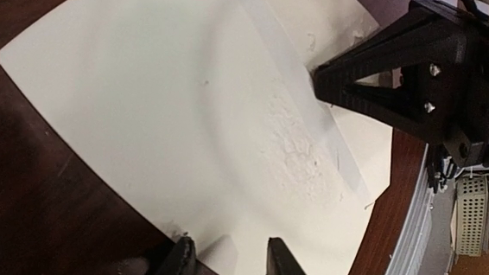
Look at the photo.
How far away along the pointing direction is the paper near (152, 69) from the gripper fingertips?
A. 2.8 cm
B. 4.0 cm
A
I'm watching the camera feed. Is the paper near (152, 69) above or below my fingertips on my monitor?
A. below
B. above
B
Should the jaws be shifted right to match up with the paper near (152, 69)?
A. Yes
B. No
B
